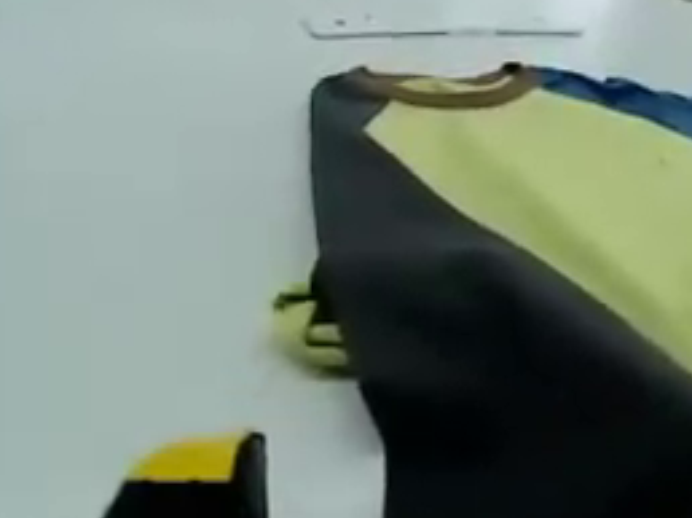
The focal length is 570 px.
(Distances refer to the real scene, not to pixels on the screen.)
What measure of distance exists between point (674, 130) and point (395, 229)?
0.866 ft

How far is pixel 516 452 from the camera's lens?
15.2 cm

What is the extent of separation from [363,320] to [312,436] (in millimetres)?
42

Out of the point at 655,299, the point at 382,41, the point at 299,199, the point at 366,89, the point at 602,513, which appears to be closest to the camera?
the point at 602,513

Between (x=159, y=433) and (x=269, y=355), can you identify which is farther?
(x=269, y=355)

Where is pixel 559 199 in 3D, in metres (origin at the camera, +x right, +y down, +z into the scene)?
(0.107, -0.030, 0.268)

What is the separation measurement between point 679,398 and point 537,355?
1.80 inches

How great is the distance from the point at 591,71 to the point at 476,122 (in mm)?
188

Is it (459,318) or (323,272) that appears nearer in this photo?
(459,318)

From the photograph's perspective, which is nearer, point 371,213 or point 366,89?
point 371,213

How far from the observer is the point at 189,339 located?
0.679 feet

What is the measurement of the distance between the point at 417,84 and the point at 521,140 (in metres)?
0.09

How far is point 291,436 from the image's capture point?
17.8 centimetres

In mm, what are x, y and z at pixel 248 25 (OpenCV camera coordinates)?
(-101, -204, 484)

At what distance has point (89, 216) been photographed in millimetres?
261

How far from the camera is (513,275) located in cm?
18.8

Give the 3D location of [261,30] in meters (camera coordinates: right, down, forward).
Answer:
(-0.085, -0.195, 0.472)

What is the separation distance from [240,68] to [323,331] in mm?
273

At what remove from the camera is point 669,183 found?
11.33 inches

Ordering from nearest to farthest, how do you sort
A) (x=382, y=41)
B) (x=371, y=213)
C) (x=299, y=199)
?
1. (x=371, y=213)
2. (x=299, y=199)
3. (x=382, y=41)

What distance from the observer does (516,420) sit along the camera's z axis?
156mm

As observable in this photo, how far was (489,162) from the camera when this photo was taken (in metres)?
0.30

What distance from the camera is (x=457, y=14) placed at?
0.54 m
